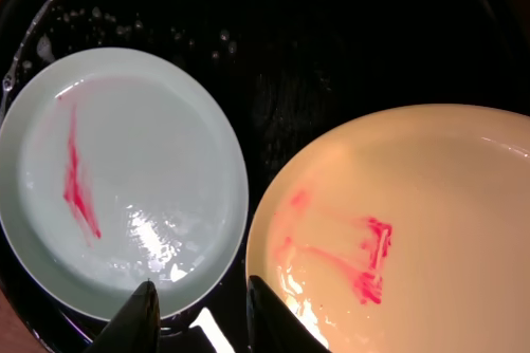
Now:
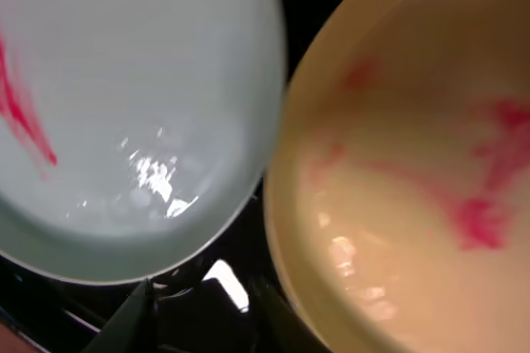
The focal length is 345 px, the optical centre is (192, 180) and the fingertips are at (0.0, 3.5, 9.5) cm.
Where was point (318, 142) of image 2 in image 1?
[278, 235]
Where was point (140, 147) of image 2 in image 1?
[158, 233]
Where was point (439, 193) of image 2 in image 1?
[345, 269]
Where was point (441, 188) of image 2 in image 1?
[346, 266]
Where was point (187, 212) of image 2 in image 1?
[185, 278]
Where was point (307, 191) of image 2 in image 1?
[270, 265]
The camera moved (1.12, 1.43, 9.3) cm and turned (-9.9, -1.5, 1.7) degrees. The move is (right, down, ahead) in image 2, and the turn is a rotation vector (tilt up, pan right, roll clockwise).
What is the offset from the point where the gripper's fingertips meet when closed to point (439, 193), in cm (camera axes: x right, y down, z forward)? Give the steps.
Match in image 1: (345, 269)
Lens distortion: small
With the camera's turn undone = (345, 269) rotated by (9.9, 1.5, -1.7) degrees = (353, 204)
Parallax in x = 353 - 439 = -86 px
Pixels from centre = 353 - 192 = 161 px
Depth = (focal length × move right - pixels from centre × move ahead) / parallax = (345 × 1.12 - 161 × 9.3) / (-86) = (386.4 - 1497.3) / (-86) = -1110.9 / (-86) = 12.9 cm
Right of the camera ≈ 9.4 cm
Down from the camera ≈ 0.5 cm
Offset = (right, down, depth) - fingertips = (9.4, 0.5, 12.9) - (0.0, 3.5, 9.5) = (9.4, -3.0, 3.4) cm
Between the fingers? no
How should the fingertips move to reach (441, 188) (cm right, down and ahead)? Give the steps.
Match in image 1: (346, 266)
Lens distortion: small
With the camera's turn undone = (346, 266) rotated by (9.9, 1.5, -1.7) degrees = (354, 201)
Parallax in x = 354 - 441 = -87 px
Pixels from centre = 354 - 192 = 162 px
Depth = (focal length × move right - pixels from centre × move ahead) / parallax = (345 × 1.12 - 162 × 9.3) / (-87) = (386.4 - 1506.6) / (-87) = -1120.2 / (-87) = 12.9 cm
Right of the camera = (x - centre x) × depth / focal length = (441 - 192) × 12.9 / 345 = 9.3 cm
Down from the camera = (y - centre y) × depth / focal length = (188 - 180) × 12.9 / 345 = 0.3 cm
Offset = (right, down, depth) - fingertips = (9.3, 0.3, 12.9) - (0.0, 3.5, 9.5) = (9.3, -3.2, 3.4) cm
Between the fingers? no
